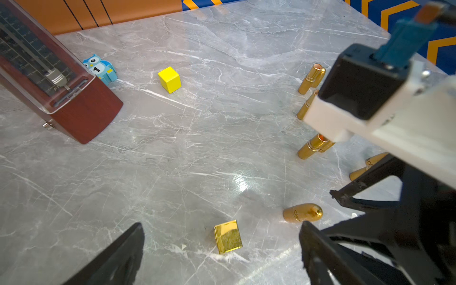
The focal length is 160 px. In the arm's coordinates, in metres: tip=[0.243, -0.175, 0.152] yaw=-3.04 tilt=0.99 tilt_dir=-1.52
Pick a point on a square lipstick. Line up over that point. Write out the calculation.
Square lipstick: at (228, 236)
Spot straight below the gripper: (217, 232)
Error right in the picture ≈ 0.010 m
Error up in the picture ≈ -0.003 m
Picture right, in the arm's axes = (cos(yaw), sin(yaw)) = (cos(-3.04), sin(-3.04)) = (-0.995, -0.101)
Picture up, in the arm's axes = (-sin(yaw), cos(yaw)) = (0.101, -0.995)
Move = error right × picture right + error up × picture up = 0.010 × (-0.995, -0.101) + (-0.003) × (0.101, -0.995) = (-0.010, 0.002) m
Target = tip + move = (0.243, -0.175) + (-0.010, 0.002) = (0.233, -0.173) m
Length of the move = √((-0.010)² + 0.002²) = 0.010 m
Lined up before the move (within 0.02 m)? 0.010 < 0.02, so yes
